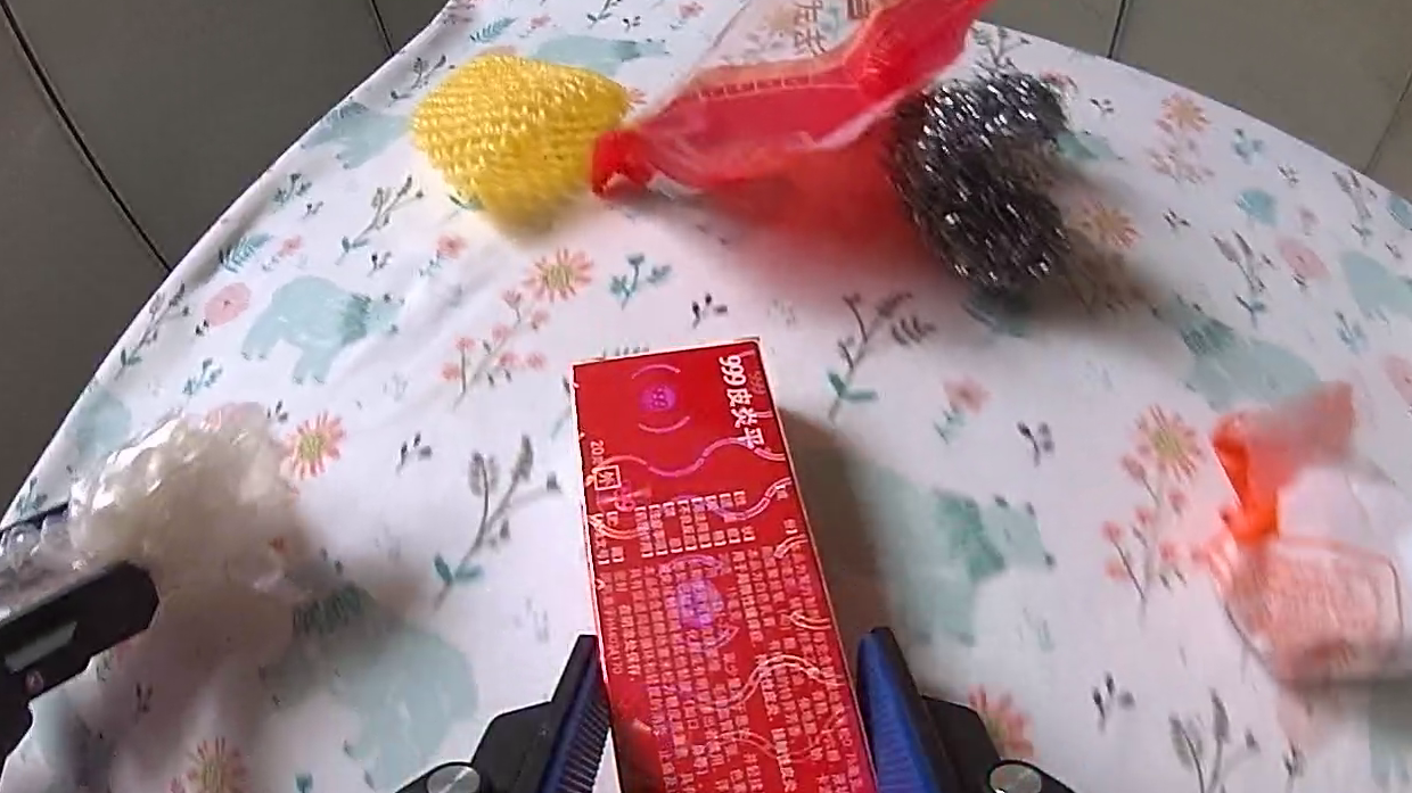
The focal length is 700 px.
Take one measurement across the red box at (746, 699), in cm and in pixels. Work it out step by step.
True span ≈ 3.8 cm
Edges: (614, 731), (848, 675)
Span in the image = √((848 - 614)² + (731 - 675)²) = 241 px
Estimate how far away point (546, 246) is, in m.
0.200
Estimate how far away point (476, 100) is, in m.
0.203
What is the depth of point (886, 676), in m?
0.104
